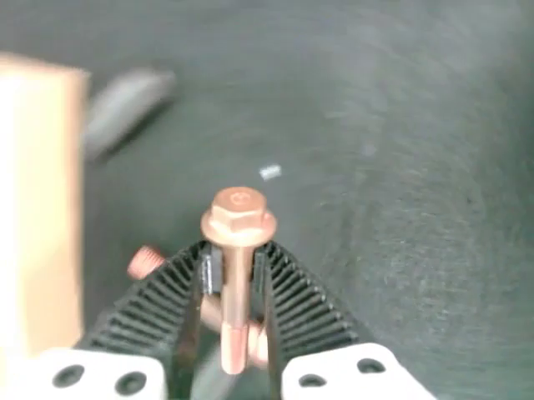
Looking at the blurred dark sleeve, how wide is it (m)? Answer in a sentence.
Measured across, the blurred dark sleeve comes to 0.022 meters.

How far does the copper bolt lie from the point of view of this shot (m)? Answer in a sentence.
The picture puts the copper bolt at a depth of 0.126 meters.

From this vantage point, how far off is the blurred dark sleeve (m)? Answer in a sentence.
Along the camera's viewing axis, the blurred dark sleeve is 0.153 meters out.

